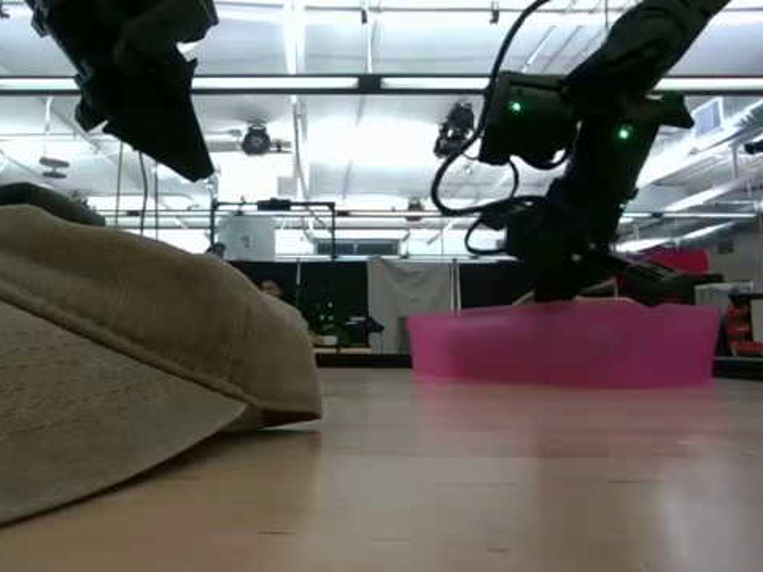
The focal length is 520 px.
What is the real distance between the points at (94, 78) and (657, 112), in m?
0.414
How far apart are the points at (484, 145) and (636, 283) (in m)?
0.165
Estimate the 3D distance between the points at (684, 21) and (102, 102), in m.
0.446
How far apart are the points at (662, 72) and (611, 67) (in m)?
0.040
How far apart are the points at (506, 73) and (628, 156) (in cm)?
12.0
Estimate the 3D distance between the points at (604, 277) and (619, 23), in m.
0.207
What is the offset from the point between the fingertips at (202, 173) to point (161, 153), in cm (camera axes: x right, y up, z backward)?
-3.0, 1.5, 0.4
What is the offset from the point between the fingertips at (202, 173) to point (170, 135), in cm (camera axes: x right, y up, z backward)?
-1.4, 1.8, 3.9
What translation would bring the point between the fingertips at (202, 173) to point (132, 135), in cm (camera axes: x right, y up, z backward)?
-4.9, 2.5, 1.3
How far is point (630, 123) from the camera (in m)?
0.396
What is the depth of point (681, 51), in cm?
39.7
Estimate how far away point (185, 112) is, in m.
0.360
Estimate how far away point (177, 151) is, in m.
0.362
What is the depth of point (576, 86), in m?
0.425
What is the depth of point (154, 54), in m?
0.282
